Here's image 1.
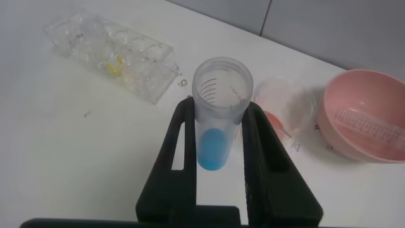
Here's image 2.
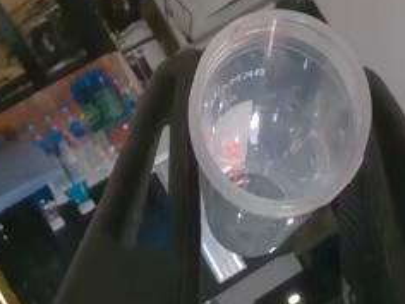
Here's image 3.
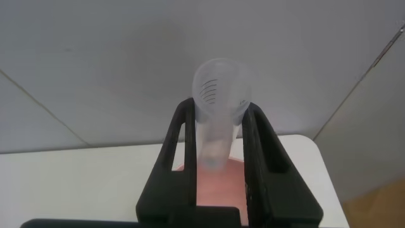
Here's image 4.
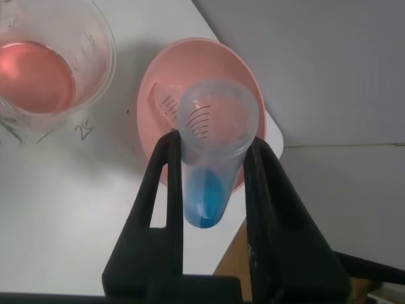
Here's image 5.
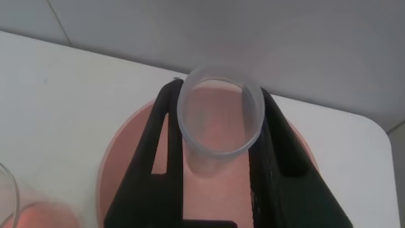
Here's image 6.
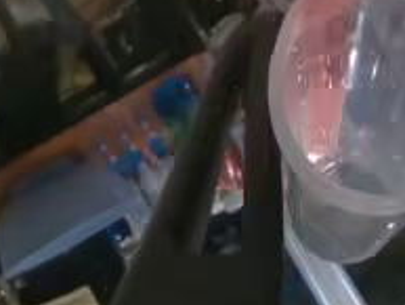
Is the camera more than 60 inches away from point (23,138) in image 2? no
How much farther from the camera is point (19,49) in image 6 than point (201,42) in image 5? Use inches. 27.4 inches
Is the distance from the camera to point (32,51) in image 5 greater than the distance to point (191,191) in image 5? yes
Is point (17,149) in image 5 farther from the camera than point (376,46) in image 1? no
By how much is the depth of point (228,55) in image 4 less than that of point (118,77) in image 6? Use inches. 27.9 inches
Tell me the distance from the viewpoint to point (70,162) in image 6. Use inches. around 39.1 inches
